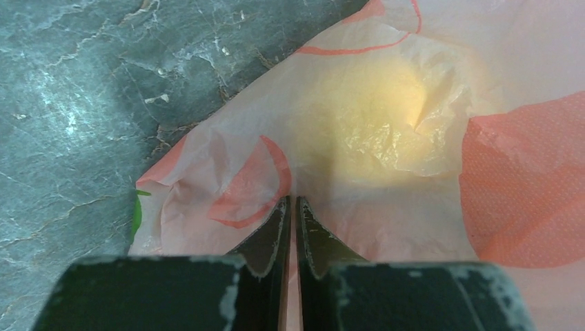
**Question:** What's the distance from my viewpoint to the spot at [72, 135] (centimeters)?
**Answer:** 11.2 centimeters.

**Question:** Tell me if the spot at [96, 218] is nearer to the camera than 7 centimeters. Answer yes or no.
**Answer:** No.

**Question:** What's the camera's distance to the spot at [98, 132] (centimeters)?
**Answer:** 11.5 centimeters.

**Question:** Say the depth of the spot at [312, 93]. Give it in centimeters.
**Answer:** 13.1 centimeters.

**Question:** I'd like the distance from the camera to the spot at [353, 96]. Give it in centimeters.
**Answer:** 13.3 centimeters.

